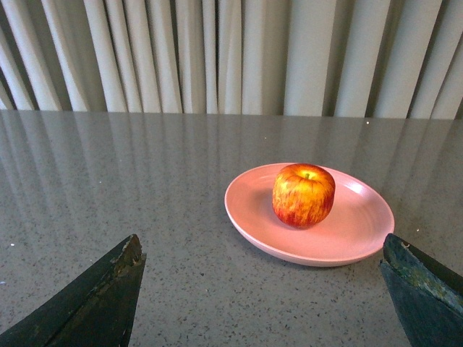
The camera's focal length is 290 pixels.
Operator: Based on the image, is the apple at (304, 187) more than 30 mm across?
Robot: Yes.
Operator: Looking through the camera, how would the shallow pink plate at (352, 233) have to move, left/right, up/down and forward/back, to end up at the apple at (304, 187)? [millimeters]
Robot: 63 left, 53 up, 31 back
